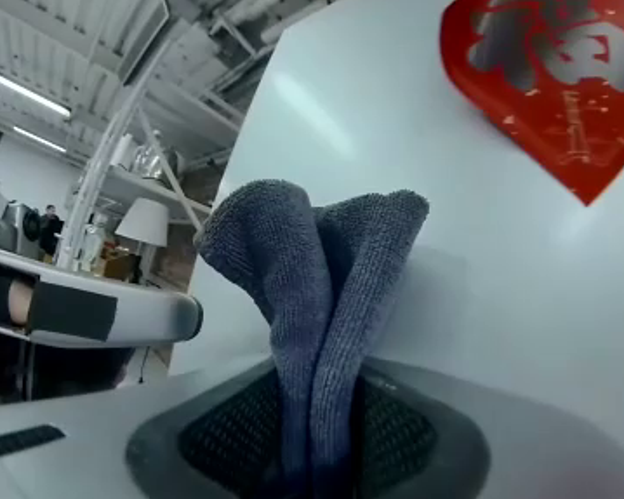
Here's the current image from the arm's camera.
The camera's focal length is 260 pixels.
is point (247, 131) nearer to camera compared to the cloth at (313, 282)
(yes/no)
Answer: no
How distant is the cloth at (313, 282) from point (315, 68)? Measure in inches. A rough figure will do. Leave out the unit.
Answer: 8
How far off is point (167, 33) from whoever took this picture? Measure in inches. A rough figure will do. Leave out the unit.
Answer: 53
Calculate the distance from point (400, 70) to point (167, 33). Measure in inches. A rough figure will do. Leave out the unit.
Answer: 83
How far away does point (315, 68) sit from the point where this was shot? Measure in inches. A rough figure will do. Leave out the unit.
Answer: 8
